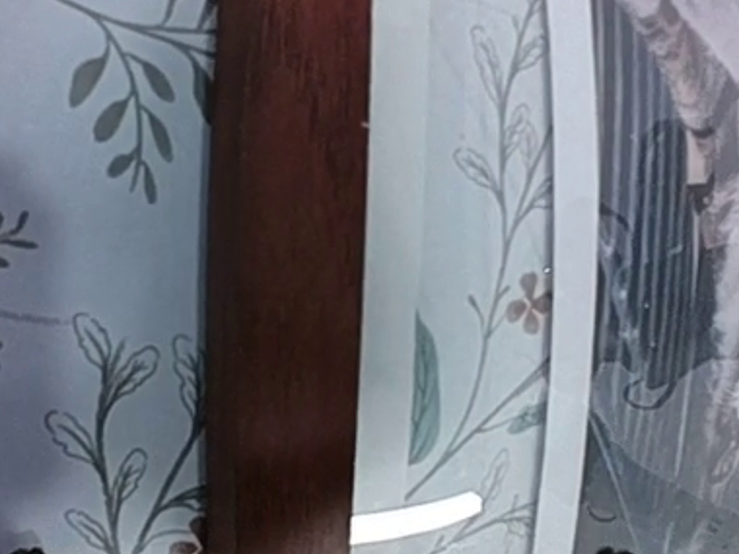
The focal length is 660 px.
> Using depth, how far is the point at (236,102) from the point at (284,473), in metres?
Roughly 0.061 metres.
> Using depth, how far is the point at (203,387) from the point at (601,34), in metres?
Roughly 0.126 metres.
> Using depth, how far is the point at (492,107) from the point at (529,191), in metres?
Roughly 0.021 metres.
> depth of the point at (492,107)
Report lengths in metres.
The camera is 0.137 metres from the point at (492,107).
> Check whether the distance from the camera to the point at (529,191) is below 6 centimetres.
no
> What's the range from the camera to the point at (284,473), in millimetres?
108 millimetres.
